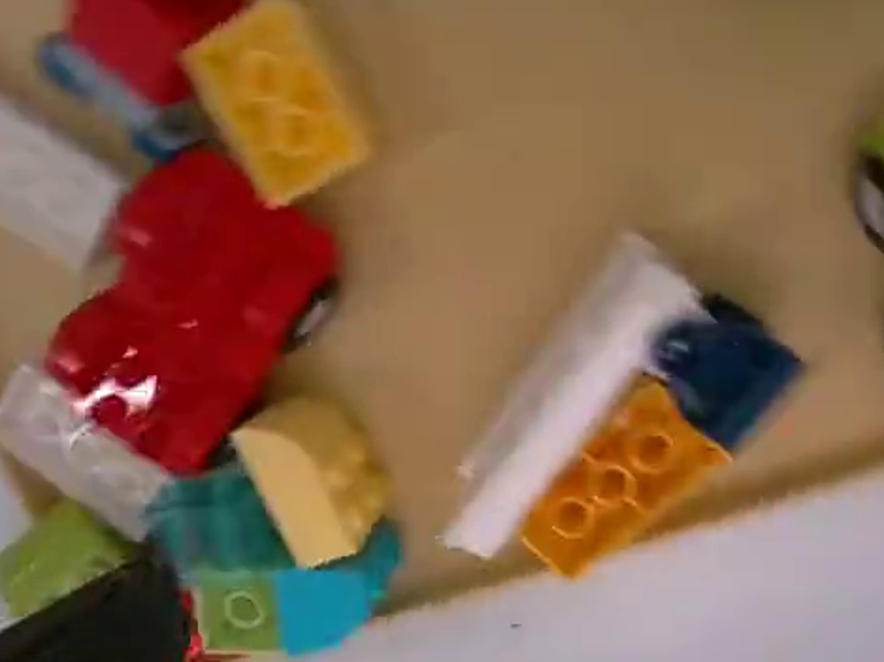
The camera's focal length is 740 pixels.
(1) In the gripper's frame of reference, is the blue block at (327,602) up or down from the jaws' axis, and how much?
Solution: 10.5 centimetres down
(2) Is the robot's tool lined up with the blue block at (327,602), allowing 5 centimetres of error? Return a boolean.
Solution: false
